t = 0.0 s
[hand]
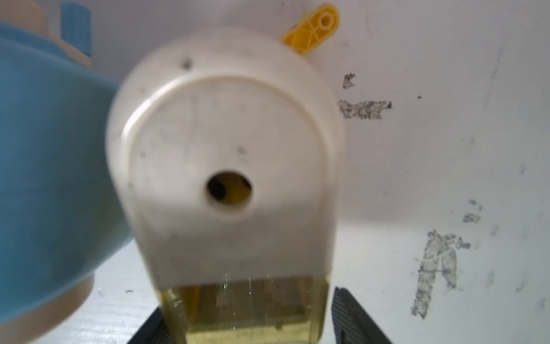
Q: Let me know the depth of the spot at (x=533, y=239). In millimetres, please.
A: 145
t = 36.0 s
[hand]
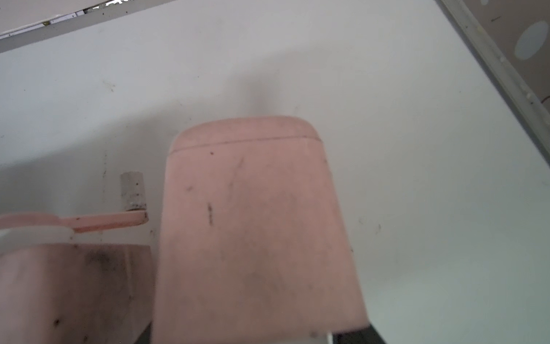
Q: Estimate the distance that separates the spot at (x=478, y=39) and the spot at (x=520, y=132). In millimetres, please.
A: 128
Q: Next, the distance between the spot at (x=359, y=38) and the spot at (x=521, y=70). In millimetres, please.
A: 162
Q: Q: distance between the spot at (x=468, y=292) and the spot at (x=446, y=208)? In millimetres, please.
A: 43
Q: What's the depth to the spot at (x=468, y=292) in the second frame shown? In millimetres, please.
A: 144
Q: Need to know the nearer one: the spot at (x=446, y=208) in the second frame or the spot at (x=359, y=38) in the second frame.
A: spot at (x=446, y=208) in the second frame
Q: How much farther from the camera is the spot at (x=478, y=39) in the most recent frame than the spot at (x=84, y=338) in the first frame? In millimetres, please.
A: 118
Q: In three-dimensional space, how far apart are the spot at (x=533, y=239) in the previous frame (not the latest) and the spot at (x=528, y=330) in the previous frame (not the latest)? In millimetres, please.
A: 49
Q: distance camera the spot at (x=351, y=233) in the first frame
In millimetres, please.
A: 135
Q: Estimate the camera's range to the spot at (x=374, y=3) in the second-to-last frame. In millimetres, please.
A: 124
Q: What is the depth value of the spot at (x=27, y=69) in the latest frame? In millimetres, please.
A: 171
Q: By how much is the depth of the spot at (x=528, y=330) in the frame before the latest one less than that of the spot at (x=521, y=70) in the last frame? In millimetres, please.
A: 80
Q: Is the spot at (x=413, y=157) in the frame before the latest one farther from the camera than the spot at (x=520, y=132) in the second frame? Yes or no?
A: No
